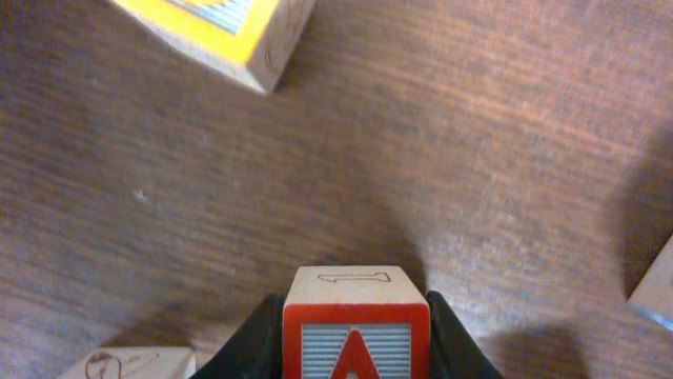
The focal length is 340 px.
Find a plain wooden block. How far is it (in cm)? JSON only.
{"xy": [116, 362], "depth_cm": 9.6}
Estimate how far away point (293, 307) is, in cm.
7.0
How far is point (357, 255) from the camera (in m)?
0.10
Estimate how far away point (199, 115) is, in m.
0.10
